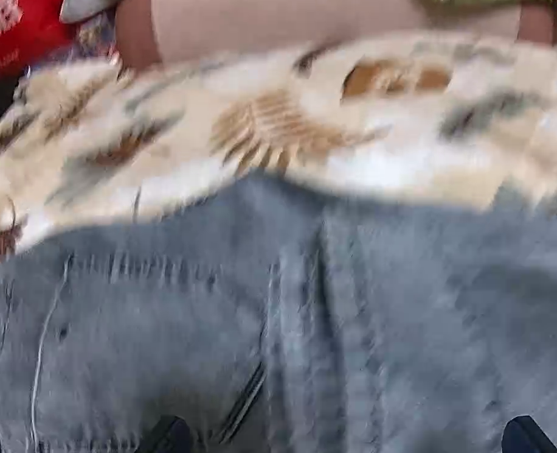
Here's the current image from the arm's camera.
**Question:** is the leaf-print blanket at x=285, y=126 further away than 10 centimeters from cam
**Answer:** yes

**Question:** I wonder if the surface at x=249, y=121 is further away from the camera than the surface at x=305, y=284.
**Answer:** yes

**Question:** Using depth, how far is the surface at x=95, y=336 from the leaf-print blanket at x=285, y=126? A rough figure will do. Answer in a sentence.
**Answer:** distance from the surface at x=95, y=336 to the leaf-print blanket at x=285, y=126 is roughly 24 centimeters

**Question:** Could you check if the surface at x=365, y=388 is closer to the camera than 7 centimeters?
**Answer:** no

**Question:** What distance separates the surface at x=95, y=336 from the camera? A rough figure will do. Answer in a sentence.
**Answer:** The surface at x=95, y=336 lies at roughly 16 centimeters from the camera.

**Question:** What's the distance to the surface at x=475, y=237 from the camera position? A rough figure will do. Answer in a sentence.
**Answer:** Looking through the camera, the surface at x=475, y=237 is about 20 centimeters away.

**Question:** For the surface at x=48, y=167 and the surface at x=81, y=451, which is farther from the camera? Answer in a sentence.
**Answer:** Of the surface at x=48, y=167 and the surface at x=81, y=451, the one farther from the camera is the surface at x=48, y=167.

